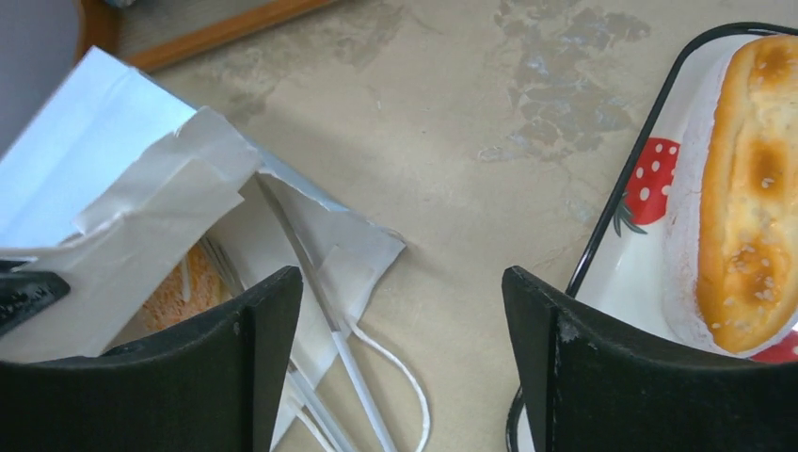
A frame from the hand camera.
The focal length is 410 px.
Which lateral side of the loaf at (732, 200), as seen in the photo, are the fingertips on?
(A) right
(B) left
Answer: (B) left
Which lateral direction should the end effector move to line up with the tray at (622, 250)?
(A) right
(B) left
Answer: (A) right
